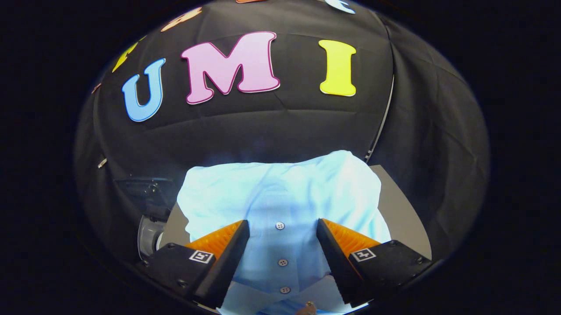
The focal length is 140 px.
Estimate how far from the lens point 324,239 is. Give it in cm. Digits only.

10.9

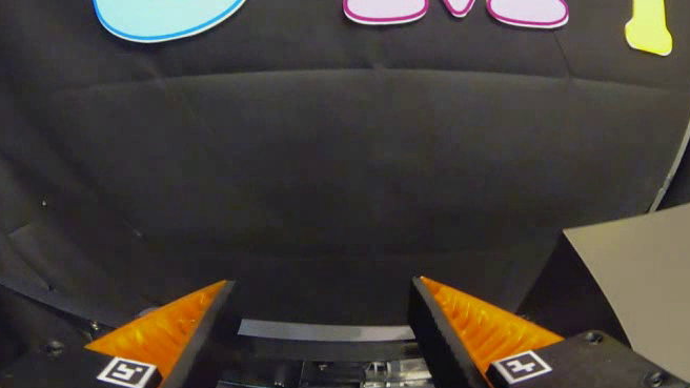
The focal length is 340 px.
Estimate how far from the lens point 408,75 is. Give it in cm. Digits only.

44.3

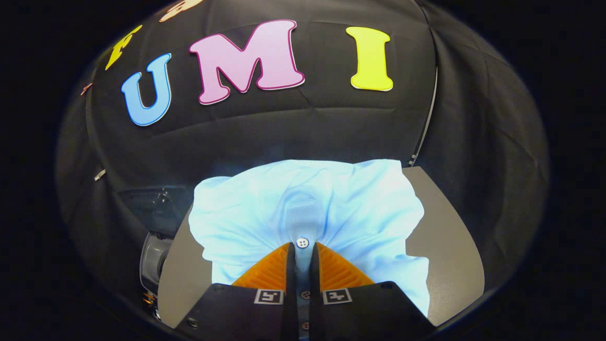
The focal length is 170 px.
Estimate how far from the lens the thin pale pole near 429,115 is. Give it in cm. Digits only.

54.3

